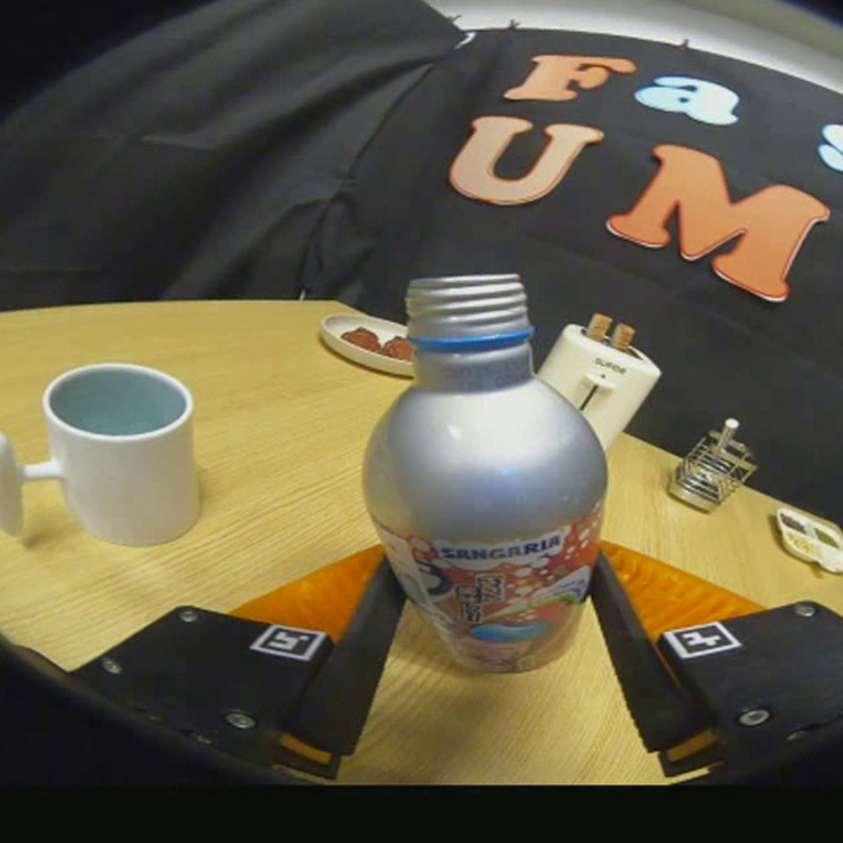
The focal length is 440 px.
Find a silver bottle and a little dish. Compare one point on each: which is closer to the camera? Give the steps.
Silver bottle: pixel (484, 472), depth ~ 9.5 cm
Little dish: pixel (815, 540), depth ~ 53.0 cm
Depths: 9.5 < 53.0
Closer to the camera: silver bottle
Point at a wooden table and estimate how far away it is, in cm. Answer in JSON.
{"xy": [261, 432], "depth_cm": 33.3}
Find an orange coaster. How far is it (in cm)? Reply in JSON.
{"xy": [301, 605], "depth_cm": 9.7}
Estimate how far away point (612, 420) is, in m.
0.53
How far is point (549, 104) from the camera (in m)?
0.73
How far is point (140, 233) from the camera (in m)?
0.53
